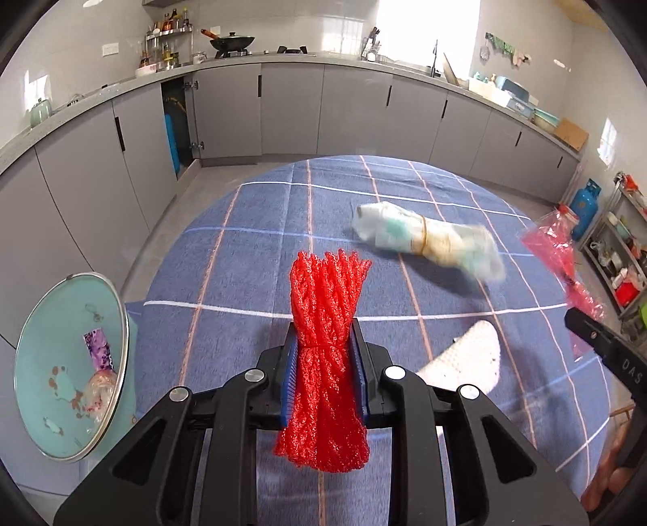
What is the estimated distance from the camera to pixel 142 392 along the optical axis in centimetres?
12.4

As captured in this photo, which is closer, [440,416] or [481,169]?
[440,416]

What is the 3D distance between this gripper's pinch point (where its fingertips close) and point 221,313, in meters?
0.088

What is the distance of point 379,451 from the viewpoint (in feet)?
0.402

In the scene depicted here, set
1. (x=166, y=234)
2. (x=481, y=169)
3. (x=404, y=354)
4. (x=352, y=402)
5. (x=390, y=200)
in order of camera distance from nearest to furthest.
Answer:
(x=352, y=402), (x=404, y=354), (x=390, y=200), (x=166, y=234), (x=481, y=169)

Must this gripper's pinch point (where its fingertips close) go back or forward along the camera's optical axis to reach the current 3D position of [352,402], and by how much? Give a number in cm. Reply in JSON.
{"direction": "back", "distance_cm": 4.2}

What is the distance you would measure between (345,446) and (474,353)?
0.128 meters

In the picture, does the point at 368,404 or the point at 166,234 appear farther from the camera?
the point at 166,234

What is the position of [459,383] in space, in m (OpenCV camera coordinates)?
(0.095, 0.080, 0.137)

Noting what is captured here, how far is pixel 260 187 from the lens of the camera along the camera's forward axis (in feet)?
0.977

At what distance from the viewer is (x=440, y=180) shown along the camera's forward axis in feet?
1.234

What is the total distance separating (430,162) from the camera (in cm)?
167.9

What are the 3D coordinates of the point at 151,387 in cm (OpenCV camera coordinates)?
(-11.6, 8.3, 12.7)

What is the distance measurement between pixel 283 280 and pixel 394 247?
0.107m

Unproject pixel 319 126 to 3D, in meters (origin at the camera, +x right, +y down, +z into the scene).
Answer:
(-0.006, -0.914, 1.462)

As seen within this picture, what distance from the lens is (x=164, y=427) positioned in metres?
0.052

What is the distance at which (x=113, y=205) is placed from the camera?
0.679 m

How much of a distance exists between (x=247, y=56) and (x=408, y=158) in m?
1.320

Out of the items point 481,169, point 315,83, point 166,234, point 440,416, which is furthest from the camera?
point 481,169

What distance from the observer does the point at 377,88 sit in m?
1.259

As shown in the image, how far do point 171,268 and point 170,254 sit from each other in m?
0.024

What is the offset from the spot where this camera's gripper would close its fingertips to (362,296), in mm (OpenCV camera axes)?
(36, -9, 79)

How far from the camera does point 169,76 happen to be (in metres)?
0.809

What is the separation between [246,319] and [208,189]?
4.821ft

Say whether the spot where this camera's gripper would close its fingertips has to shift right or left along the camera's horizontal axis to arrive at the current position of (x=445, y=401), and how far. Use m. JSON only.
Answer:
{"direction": "right", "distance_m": 0.043}

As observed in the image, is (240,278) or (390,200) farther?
(390,200)

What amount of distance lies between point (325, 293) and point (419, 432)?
77mm
